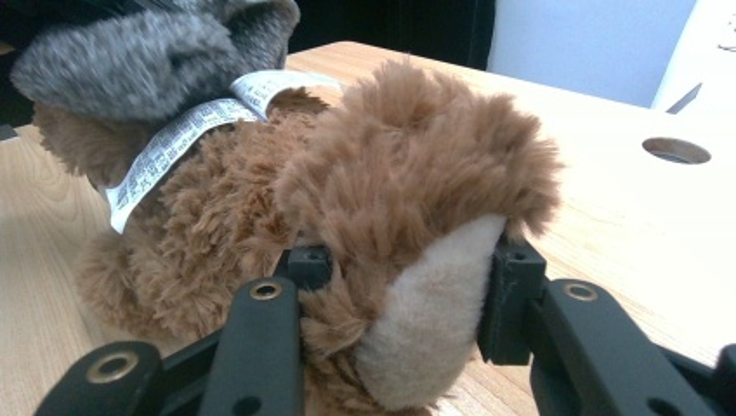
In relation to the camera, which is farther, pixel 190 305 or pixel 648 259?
pixel 648 259

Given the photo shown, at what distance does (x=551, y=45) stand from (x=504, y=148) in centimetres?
178.1

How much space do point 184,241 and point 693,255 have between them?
28.0cm

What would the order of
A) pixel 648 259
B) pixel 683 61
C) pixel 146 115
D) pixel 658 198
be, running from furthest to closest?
pixel 683 61, pixel 658 198, pixel 648 259, pixel 146 115

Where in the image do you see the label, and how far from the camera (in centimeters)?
[174, 139], 14.7 centimeters

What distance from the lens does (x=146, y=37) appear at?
0.489ft

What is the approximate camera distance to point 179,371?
0.199ft

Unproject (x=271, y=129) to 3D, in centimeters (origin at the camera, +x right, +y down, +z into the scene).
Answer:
(-3.5, -2.9, 14.0)

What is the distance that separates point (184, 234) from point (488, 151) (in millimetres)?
103

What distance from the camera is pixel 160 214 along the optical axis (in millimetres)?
142

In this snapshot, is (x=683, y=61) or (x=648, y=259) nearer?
(x=648, y=259)

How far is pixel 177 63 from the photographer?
0.509 ft

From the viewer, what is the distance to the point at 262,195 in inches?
4.41

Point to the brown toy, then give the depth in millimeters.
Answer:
(391,165), 82 millimeters

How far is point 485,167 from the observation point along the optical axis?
79 millimetres

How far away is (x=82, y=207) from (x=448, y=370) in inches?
12.95

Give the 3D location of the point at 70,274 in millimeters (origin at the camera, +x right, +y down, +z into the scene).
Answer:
(-189, 43, 238)

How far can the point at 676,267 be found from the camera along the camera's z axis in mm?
220

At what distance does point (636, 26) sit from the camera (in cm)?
135.5
